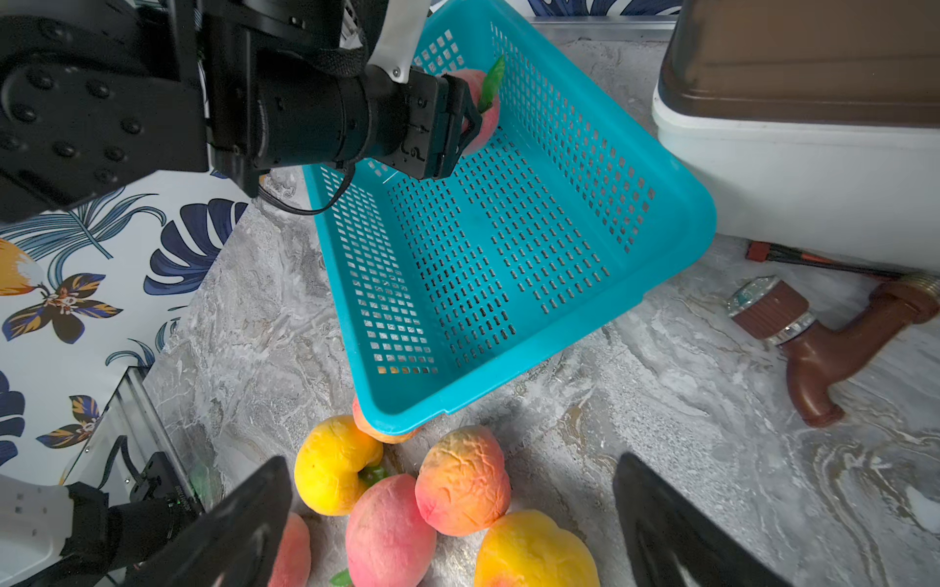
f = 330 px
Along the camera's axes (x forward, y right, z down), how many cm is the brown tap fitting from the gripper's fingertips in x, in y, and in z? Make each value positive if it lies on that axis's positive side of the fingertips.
(11.1, 23.3, -1.0)

